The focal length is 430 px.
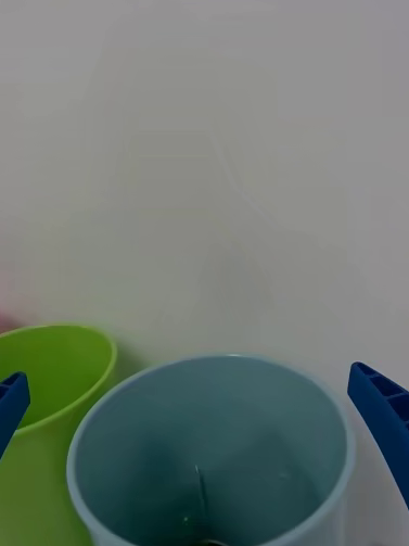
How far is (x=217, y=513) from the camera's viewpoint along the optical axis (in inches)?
14.59

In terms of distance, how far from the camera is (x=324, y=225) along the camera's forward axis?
0.281 metres

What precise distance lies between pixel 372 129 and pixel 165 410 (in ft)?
0.791

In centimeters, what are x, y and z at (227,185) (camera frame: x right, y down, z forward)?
(1.6, -6.3, 30.3)

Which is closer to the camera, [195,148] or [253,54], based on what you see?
[253,54]

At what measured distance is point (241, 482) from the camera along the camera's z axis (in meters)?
0.353

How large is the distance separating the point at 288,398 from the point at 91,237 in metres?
0.216

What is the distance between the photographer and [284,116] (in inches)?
10.58

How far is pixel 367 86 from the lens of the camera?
242 millimetres

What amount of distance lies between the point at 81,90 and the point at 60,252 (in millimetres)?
155

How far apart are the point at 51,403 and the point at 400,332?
334mm

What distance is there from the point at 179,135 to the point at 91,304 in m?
0.195

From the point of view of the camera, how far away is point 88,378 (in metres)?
0.411

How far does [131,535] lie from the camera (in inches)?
12.60

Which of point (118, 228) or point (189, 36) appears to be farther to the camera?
point (118, 228)

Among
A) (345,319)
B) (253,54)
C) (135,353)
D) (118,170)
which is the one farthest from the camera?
(135,353)

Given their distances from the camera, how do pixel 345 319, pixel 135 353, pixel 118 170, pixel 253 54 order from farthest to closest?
pixel 135 353 → pixel 118 170 → pixel 345 319 → pixel 253 54

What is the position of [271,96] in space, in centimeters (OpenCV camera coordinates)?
(4.2, -11.2, 26.8)

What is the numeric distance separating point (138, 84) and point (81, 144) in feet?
0.251

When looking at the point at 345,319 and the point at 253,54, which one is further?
the point at 345,319

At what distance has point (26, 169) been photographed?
39.4 centimetres

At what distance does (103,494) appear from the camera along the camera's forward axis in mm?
284

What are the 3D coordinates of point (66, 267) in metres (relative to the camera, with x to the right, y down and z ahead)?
(-0.136, -0.006, 0.416)
